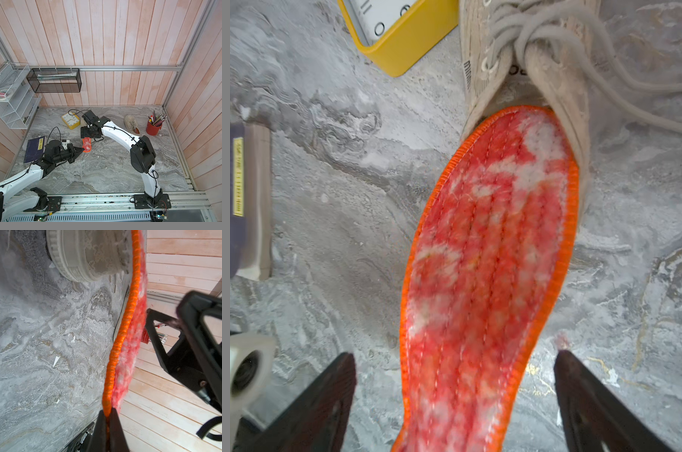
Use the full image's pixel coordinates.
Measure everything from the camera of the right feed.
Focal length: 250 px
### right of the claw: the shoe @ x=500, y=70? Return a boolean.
True

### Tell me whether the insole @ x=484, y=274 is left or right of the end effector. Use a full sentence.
For alignment with the insole @ x=484, y=274, the direction of travel is right.

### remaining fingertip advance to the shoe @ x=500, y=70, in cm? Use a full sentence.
Moving straight along its axis, the tool tip reaches the level of the shoe @ x=500, y=70 after 8.7 cm.

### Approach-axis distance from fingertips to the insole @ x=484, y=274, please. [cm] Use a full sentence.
For the fingertips to be even with the insole @ x=484, y=274, the arm must advance 2.8 cm.

